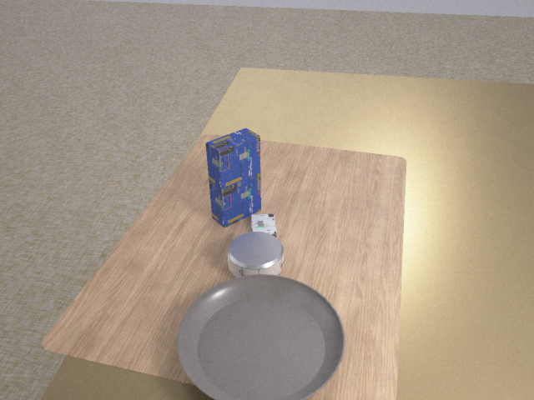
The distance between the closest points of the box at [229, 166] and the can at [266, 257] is 0.063 meters.
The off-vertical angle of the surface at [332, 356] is 51°.
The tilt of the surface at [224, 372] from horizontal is 0°.
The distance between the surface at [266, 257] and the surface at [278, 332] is 0.120 meters.
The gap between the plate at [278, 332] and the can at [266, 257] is 0.006 meters.
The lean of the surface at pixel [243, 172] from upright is 0°.
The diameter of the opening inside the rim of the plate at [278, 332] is 0.204 meters.
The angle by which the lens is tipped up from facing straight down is 55°.
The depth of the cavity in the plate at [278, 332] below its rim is 0.021 meters.
